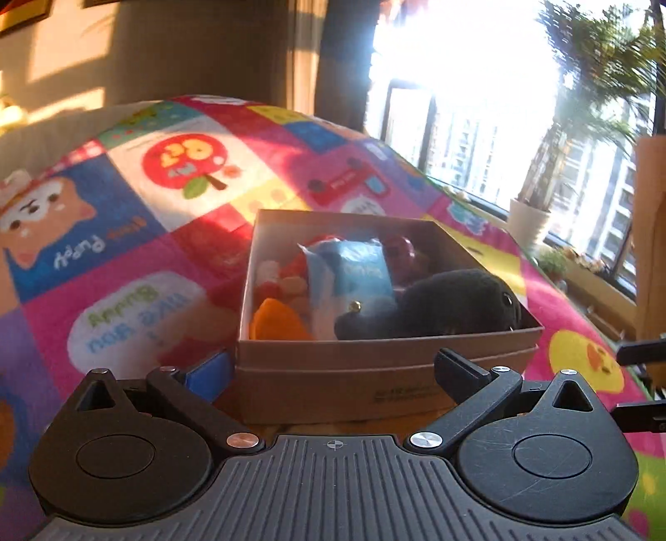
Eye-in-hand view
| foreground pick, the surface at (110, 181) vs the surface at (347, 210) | surface at (110, 181) |
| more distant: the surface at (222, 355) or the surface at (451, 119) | surface at (451, 119) |
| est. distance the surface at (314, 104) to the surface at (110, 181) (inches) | 34 |
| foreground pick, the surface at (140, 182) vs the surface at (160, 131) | surface at (140, 182) |
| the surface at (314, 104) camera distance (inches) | 40 |
